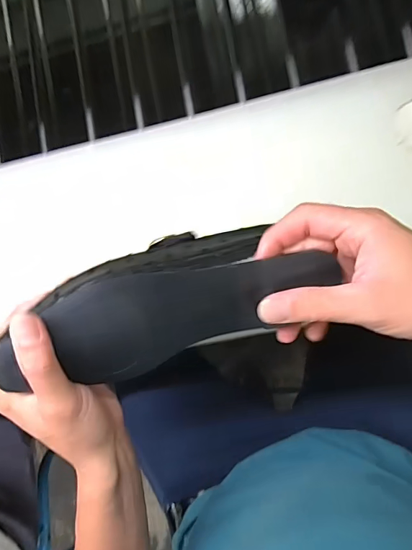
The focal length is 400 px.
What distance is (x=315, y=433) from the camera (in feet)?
1.456

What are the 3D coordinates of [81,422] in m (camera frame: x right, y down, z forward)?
(-0.090, 0.107, 0.278)

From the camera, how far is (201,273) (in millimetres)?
295

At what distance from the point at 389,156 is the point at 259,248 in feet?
0.668

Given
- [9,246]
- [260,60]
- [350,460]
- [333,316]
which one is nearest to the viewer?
[333,316]

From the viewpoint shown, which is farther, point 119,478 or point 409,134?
point 409,134

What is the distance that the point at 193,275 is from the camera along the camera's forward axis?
29.4cm

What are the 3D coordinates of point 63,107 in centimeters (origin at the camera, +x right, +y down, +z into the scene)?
(-27.0, -30.8, 79.1)

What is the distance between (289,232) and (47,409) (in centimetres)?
21.0

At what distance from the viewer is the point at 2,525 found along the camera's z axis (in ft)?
1.725

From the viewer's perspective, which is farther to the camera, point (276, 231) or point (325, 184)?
point (325, 184)

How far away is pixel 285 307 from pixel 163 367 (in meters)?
0.432

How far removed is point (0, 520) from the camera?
0.528m

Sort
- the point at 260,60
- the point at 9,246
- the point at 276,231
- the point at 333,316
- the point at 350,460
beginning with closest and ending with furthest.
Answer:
the point at 333,316, the point at 276,231, the point at 350,460, the point at 9,246, the point at 260,60

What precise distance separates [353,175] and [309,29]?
0.203m

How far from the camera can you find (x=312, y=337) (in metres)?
0.311

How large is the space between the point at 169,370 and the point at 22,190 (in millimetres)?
354

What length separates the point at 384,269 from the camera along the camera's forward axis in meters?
0.267

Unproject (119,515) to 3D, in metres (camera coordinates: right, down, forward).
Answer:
(-0.072, 0.202, 0.315)

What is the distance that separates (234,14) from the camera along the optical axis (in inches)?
30.40

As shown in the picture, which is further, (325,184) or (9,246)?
(9,246)

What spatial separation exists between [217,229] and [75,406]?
26.6 cm

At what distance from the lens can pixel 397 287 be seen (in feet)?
0.860
